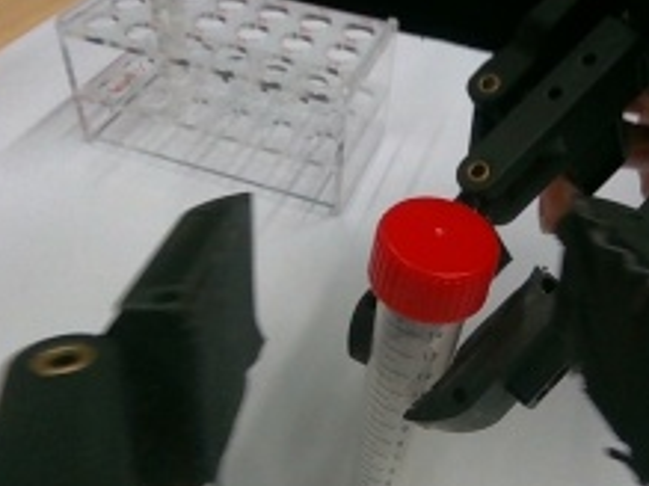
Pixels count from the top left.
deeper of the spot at [51, 1] and the tube at pixel [395, 386] ... The spot at [51, 1].
deeper of the spot at [330, 217] and the spot at [185, 365] ... The spot at [330, 217].
deeper of the spot at [463, 99] and the spot at [508, 348] ... The spot at [463, 99].
deeper of the spot at [520, 122] and the spot at [419, 208] ... The spot at [520, 122].
dist the spot at [185, 365] to the tube at pixel [395, 386] ... 65 millimeters.
